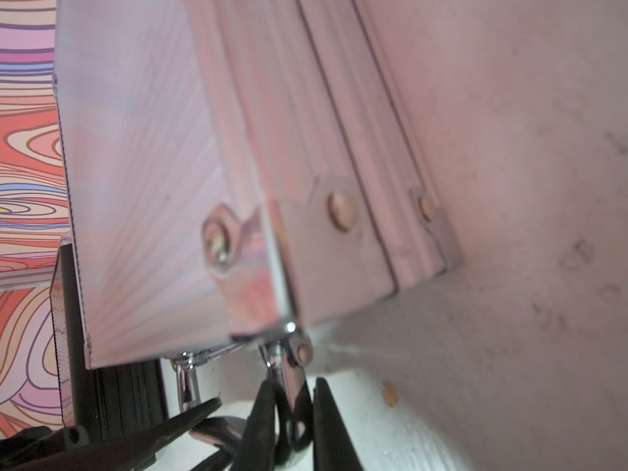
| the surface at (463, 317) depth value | 3 inches |
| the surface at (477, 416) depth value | 3 inches |
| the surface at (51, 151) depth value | 16 inches |
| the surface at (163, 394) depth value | 10 inches |
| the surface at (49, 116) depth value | 15 inches |
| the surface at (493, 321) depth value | 3 inches |
